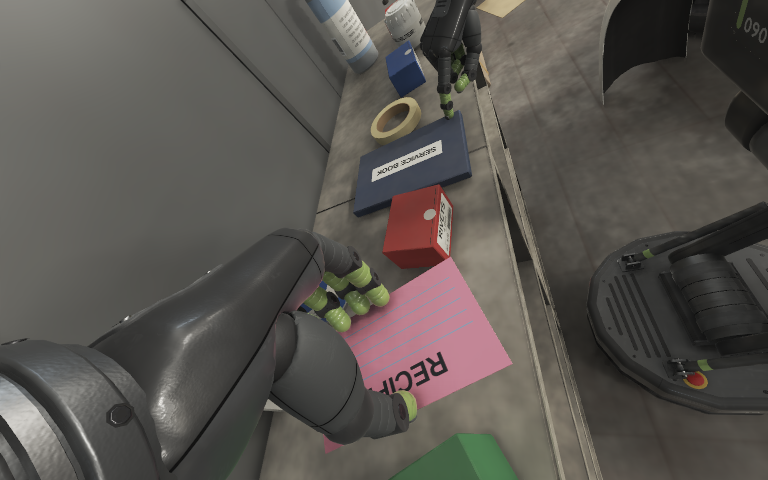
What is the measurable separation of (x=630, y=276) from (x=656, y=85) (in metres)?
1.208

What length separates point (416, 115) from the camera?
53.4 centimetres

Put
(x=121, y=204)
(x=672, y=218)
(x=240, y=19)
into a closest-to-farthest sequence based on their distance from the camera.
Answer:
1. (x=121, y=204)
2. (x=240, y=19)
3. (x=672, y=218)

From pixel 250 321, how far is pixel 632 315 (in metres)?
1.178

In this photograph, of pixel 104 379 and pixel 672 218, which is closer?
pixel 104 379

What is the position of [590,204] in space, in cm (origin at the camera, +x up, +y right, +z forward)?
(16.9, 98.2, 138.0)

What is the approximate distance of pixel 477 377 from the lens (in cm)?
15.5

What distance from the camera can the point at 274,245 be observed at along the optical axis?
116 mm

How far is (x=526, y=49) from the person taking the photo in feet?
7.113

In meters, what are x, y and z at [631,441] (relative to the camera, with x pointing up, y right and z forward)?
(-0.659, 0.810, 0.949)

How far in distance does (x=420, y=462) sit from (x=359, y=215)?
1.176ft

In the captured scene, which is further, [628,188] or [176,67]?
[628,188]

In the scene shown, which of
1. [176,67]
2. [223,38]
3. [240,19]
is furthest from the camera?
[240,19]

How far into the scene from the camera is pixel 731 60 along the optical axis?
0.353 metres

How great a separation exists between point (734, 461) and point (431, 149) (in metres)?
1.260

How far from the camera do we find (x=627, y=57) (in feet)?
4.964

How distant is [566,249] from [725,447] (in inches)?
30.06

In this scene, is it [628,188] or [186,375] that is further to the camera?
[628,188]

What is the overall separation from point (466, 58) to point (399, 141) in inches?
6.25

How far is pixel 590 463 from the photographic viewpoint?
69.8 centimetres

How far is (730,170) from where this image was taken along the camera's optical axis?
45.43 inches

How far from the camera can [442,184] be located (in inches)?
16.55

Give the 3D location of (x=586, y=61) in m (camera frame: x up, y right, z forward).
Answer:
(1.113, 1.262, 1.808)
